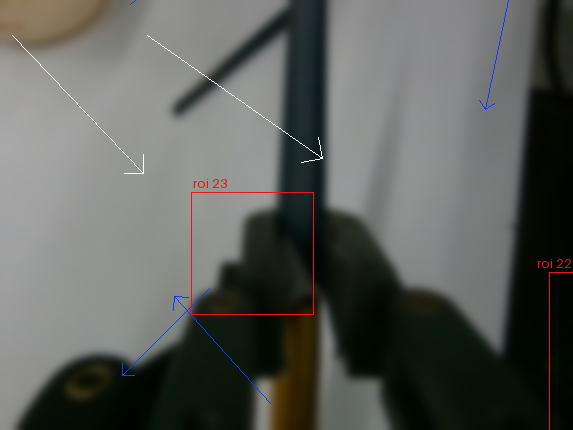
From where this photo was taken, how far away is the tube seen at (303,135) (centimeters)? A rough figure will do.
9
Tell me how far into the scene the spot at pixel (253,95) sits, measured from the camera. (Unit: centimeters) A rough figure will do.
21
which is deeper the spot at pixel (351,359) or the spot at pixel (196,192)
spot at pixel (196,192)
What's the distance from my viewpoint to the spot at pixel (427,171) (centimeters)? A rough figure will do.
19
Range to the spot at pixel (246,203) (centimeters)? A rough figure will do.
19
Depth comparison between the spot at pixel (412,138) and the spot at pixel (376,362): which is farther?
spot at pixel (412,138)
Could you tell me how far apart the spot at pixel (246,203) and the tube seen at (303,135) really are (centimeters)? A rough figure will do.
11
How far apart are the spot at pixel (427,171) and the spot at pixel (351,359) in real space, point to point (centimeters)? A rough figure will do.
14
